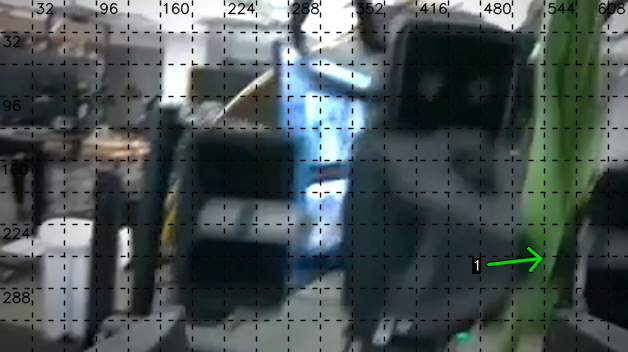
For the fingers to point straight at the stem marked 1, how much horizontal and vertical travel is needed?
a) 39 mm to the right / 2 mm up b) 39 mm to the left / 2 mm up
a) 39 mm to the right / 2 mm up
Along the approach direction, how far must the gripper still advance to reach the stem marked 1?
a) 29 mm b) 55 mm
a) 29 mm
